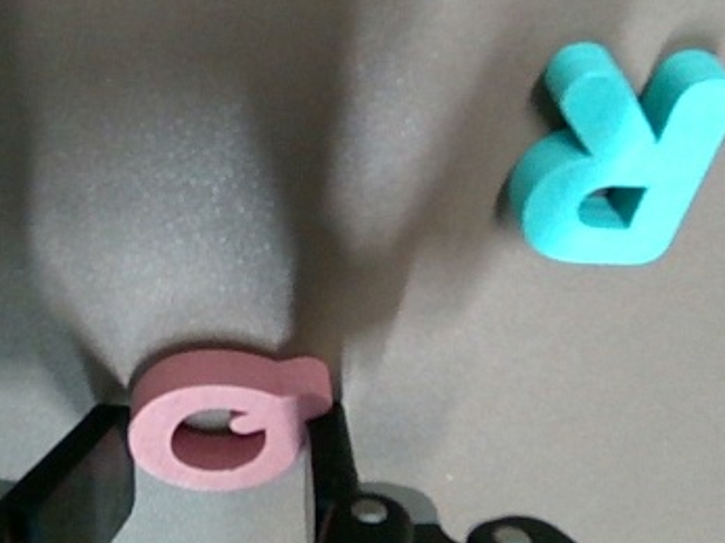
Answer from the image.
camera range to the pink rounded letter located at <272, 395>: 14.1cm.
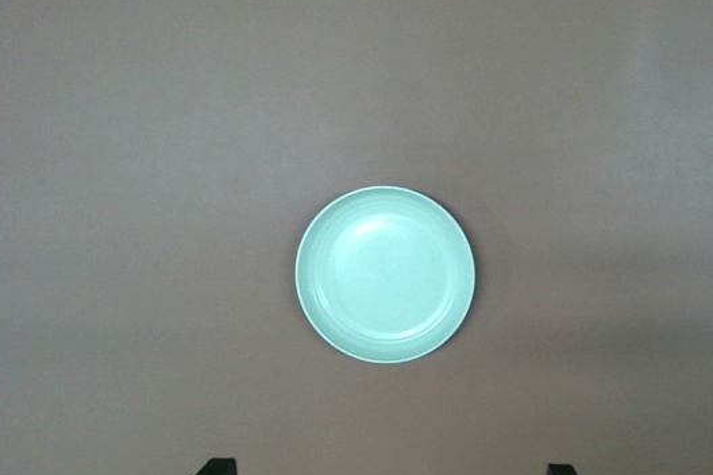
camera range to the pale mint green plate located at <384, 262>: 60.0cm.
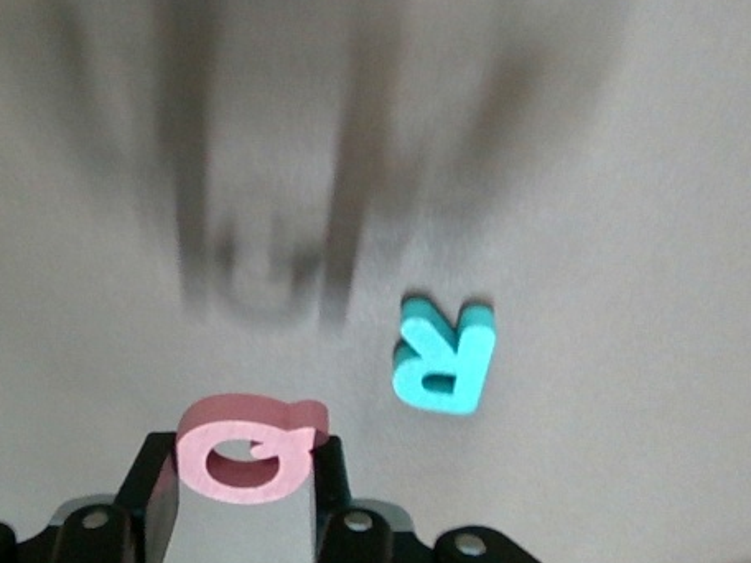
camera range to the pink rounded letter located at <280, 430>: 14.2cm.
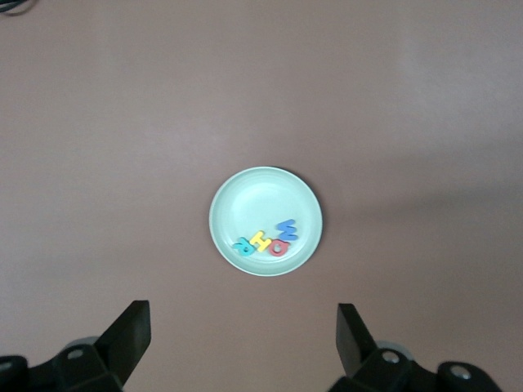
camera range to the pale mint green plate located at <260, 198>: 57.8cm.
